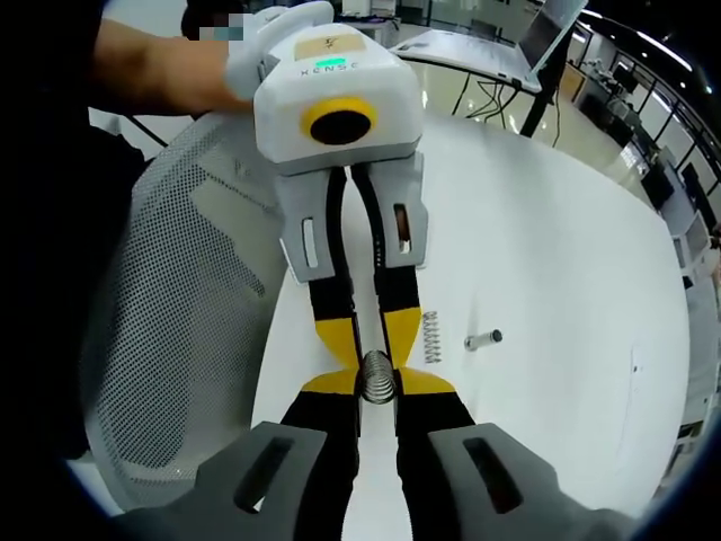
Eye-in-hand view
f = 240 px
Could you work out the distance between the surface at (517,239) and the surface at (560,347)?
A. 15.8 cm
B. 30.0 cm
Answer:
A.
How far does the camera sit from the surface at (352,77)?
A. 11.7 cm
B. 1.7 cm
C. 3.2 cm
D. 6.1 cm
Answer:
D.
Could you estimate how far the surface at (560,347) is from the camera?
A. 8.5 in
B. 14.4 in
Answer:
A.
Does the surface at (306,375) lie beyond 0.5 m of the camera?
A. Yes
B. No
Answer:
B.
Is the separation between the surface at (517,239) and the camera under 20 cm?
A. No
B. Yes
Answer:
A.
